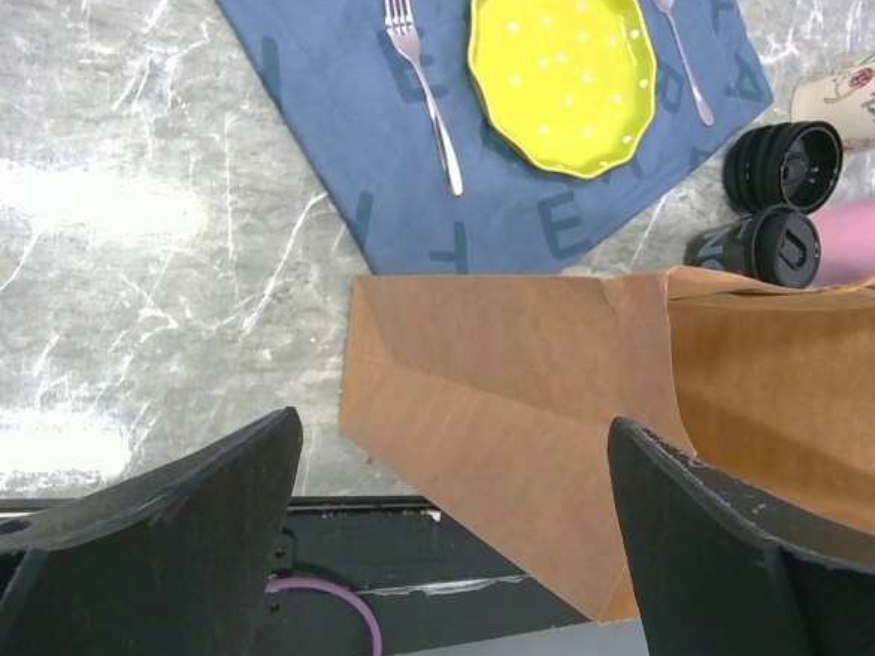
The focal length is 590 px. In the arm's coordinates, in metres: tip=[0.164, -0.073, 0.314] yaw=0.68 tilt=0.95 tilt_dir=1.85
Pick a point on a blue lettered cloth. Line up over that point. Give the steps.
Blue lettered cloth: at (347, 94)
Where the gripper would land: (263, 365)
Offset right in the picture ≈ 0.056 m
Offset up in the picture ≈ 0.199 m
Picture right, in the arm's axes = (cos(yaw), sin(yaw)) = (cos(0.68), sin(0.68)) = (0.778, 0.629)
Picture up, in the arm's axes = (-sin(yaw), cos(yaw)) = (-0.629, 0.778)
Move = offset right * picture right + offset up * picture up = 0.056 * (0.778, 0.629) + 0.199 * (-0.629, 0.778) = (-0.082, 0.190) m
Goal = tip + move = (0.164, -0.073) + (-0.082, 0.190) = (0.082, 0.117) m
Length of the move = sqrt((-0.082)^2 + 0.190^2) = 0.207 m
Lined up before the move (within 0.02 m)? 0.207 >= 0.02, so no
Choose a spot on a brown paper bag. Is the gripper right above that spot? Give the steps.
Brown paper bag: at (489, 383)
Where the gripper would land: (263, 365)
Offset right in the picture ≈ 0.075 m
Offset up in the picture ≈ 0.000 m
Picture right, in the arm's axes = (cos(yaw), sin(yaw)) = (cos(0.68), sin(0.68)) = (0.778, 0.629)
Picture up, in the arm's axes = (-sin(yaw), cos(yaw)) = (-0.629, 0.778)
Move = offset right * picture right + offset up * picture up = 0.075 * (0.778, 0.629) + 0.000 * (-0.629, 0.778) = (0.058, 0.047) m
Goal = tip + move = (0.164, -0.073) + (0.058, 0.047) = (0.222, -0.026) m
Length of the move = sqrt(0.058^2 + 0.047^2) = 0.075 m
Lined up (within 0.02 m)? 0.075 >= 0.02, so no
